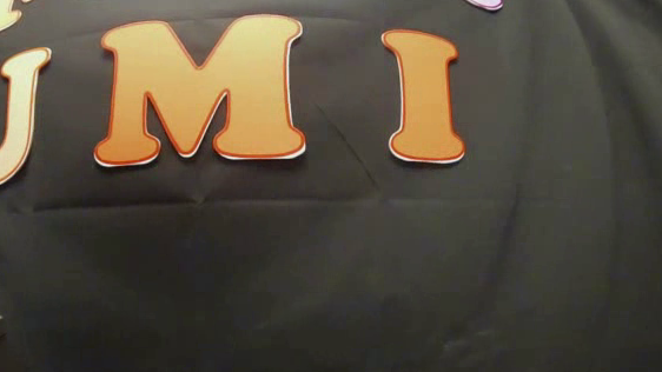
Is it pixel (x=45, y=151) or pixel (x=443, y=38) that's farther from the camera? pixel (x=443, y=38)
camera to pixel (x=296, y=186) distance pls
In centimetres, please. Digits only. 67.7
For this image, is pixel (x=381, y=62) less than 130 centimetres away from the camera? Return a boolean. True
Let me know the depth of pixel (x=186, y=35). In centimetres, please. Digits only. 64.5
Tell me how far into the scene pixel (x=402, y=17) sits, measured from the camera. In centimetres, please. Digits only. 74.5
